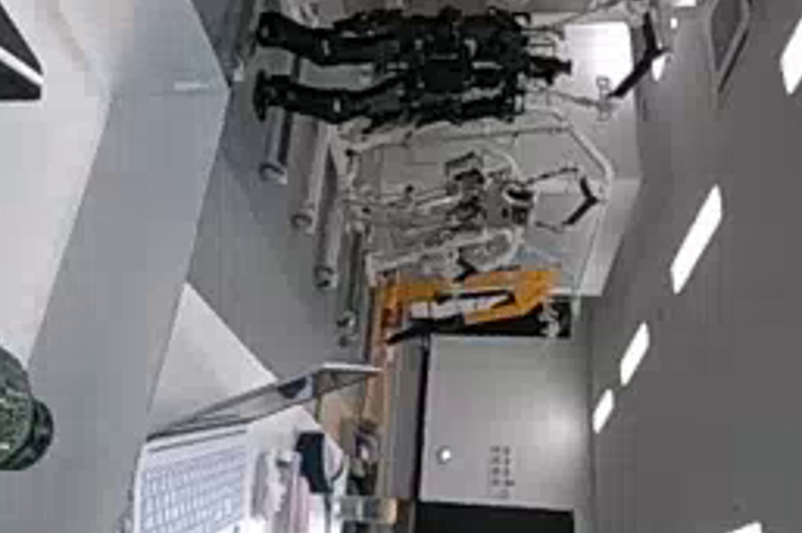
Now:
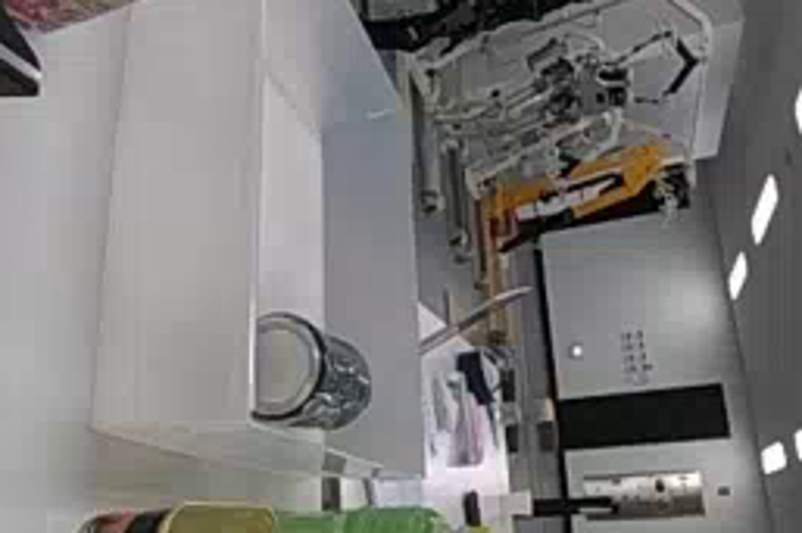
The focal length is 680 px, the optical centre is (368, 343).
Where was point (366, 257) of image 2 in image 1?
[121, 259]
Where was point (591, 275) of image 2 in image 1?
[471, 386]
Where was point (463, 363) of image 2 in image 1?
[302, 442]
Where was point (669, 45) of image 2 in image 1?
[574, 180]
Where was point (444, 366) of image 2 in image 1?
[280, 442]
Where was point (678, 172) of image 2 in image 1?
[564, 302]
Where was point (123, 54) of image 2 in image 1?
out of view
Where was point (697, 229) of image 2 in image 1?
[573, 361]
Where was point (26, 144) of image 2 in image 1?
out of view
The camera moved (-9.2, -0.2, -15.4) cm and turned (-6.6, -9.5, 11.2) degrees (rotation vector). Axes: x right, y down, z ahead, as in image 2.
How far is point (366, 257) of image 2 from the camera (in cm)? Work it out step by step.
Same point in image 1: (121, 259)
Lens distortion: small
Without the rotation = (121, 259) rotated by (6.6, 9.5, -11.2) degrees = (220, 222)
Disparity in x = 220 - 366 = -146 px
Pixels from centre = 220 - 368 = -148 px
Depth = (focal length * move right - pixels from centre * move ahead) / disparity = (680 * (-9.2) - (-148) * (-15.4)) / (-146) = (-6256 - 2279.2) / (-146) = -8535.2 / (-146) = 58.5 cm
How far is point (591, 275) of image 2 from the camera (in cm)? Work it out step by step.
Same point in image 1: (471, 386)
Lens distortion: small
Without the rotation = (471, 386) rotated by (6.6, 9.5, -11.2) degrees = (589, 275)
Disparity in x = 589 - 591 = -2 px, too small to triangulate
Depth by eye: about 756.2 cm
